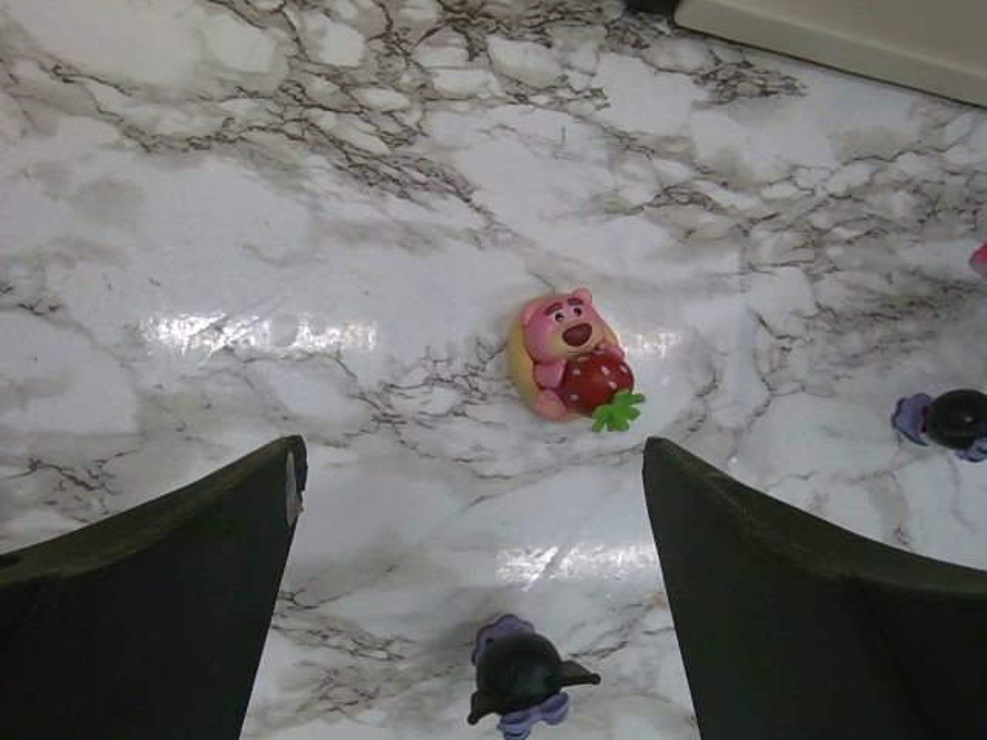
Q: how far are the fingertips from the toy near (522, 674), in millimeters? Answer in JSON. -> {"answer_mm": 139}
